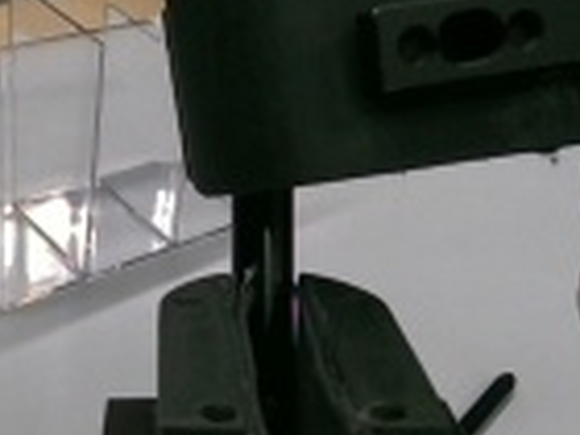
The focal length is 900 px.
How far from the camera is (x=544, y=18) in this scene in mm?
99

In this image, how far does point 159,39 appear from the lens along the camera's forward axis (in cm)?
29.6

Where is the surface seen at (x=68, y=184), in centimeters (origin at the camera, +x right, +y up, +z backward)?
(-7.6, 1.1, -30.3)

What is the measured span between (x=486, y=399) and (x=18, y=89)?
0.613 ft

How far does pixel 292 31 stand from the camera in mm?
76

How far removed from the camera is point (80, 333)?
0.311 meters

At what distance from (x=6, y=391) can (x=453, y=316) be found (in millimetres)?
174

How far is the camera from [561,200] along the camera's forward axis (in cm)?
45.0

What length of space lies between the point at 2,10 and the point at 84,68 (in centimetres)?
5.4

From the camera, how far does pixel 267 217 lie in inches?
3.55

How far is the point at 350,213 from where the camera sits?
0.408m

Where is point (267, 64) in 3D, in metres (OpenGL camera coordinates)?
(-0.002, 0.012, -0.076)

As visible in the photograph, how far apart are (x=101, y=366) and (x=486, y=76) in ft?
0.766

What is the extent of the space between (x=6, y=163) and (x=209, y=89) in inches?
8.56

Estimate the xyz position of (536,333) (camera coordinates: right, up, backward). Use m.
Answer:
(0.094, -0.046, -0.360)

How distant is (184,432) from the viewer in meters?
0.073

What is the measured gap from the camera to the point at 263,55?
76mm
